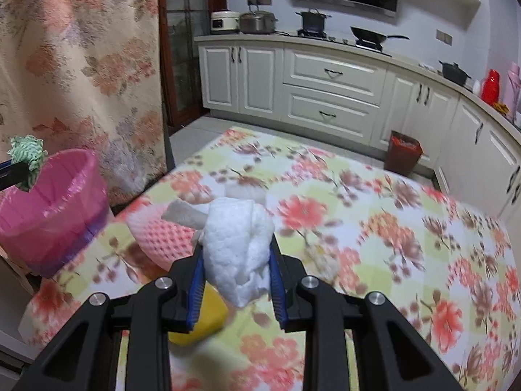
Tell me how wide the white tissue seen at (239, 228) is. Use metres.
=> 0.030
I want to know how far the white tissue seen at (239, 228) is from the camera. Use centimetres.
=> 10.1
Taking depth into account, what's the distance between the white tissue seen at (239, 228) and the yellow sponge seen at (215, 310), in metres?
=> 0.137
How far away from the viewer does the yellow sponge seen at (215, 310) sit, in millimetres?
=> 192
